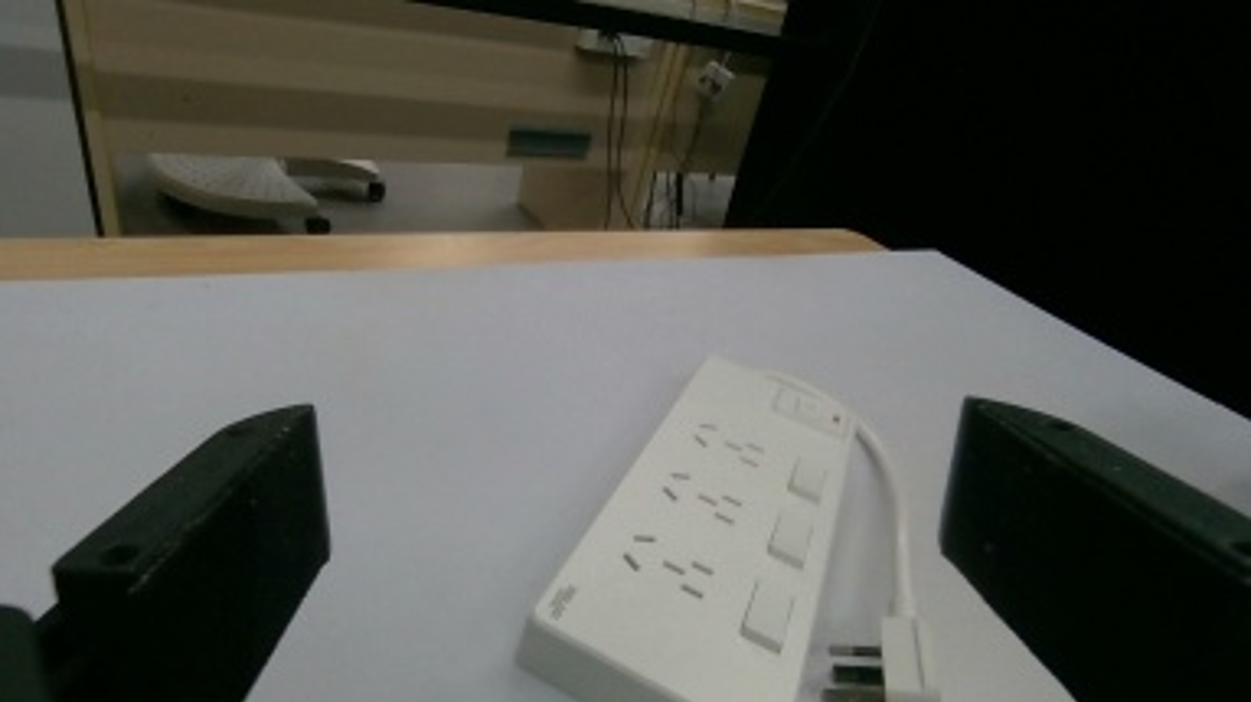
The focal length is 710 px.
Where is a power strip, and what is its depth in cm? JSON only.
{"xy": [671, 618], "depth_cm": 23.3}
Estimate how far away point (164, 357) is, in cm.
32.8
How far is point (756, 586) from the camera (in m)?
0.252
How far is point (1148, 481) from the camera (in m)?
0.073
